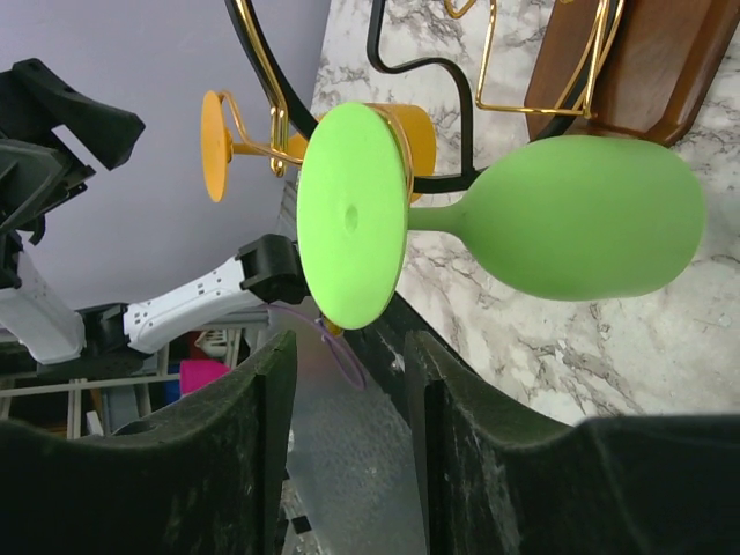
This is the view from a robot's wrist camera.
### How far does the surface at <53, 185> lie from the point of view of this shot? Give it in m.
approximately 0.300 m

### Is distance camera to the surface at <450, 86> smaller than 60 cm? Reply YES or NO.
YES

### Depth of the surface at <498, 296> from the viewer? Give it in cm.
approximately 42.9 cm

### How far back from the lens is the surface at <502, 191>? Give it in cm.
approximately 17.9 cm

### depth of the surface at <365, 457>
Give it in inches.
approximately 25.1 in

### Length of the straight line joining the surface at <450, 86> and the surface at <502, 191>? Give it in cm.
approximately 35.0 cm

